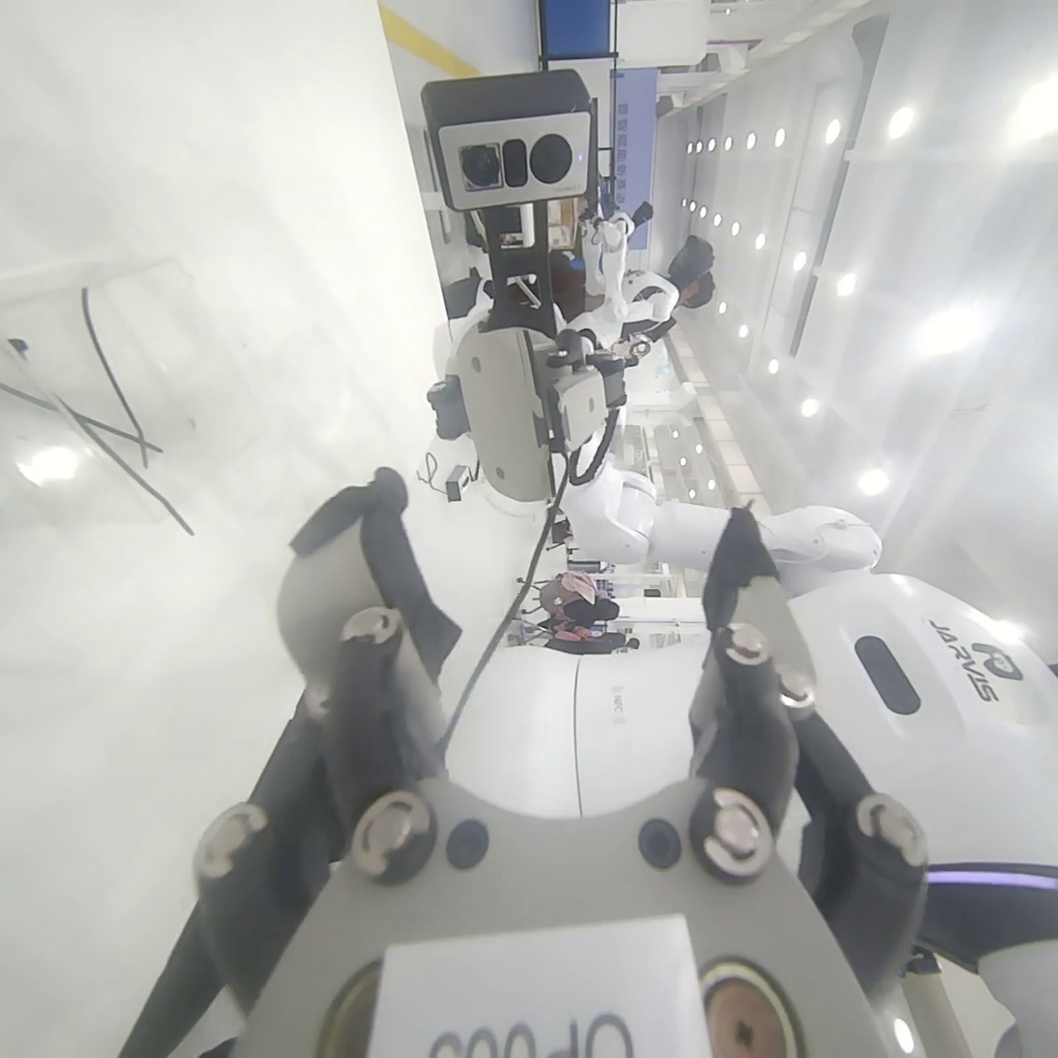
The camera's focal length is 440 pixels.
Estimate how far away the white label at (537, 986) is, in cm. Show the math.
True size ≈ 3.2 cm
Edge pixels: (381, 986), (698, 986)
Size in pixels = 698 - 381 = 317 px
Distance from the camera = focal length * true size / size in pixels = 440 * 3.2 / 317 = 4.4 cm
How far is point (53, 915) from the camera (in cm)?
19.8
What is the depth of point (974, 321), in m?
3.567
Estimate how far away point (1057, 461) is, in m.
3.189
